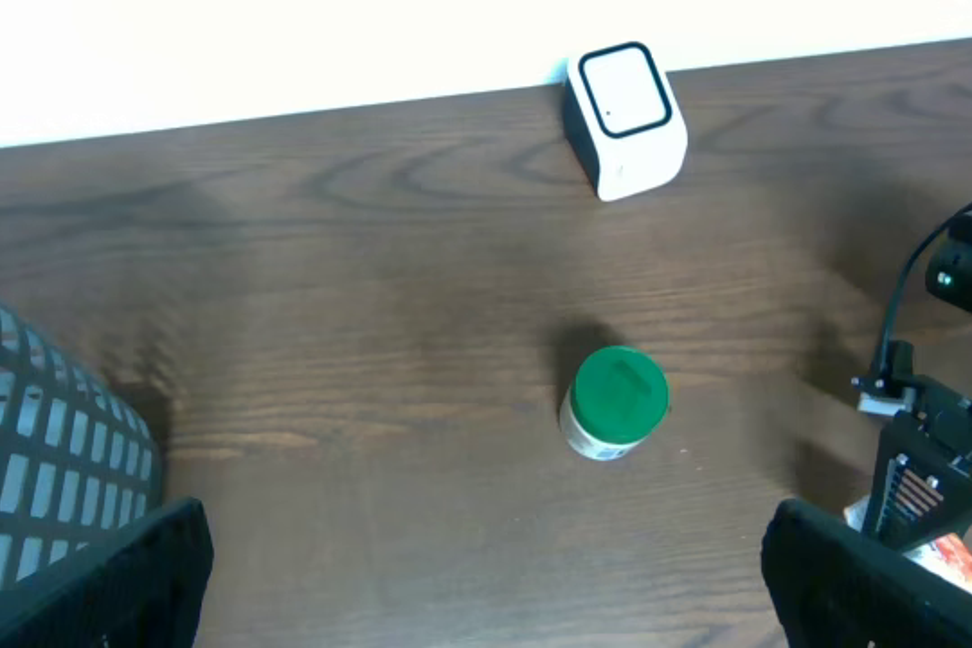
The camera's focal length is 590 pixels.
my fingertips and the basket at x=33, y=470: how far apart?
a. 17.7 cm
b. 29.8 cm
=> b
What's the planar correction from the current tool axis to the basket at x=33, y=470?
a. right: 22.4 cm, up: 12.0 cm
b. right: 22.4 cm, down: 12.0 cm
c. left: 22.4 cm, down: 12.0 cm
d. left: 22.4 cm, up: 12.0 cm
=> c
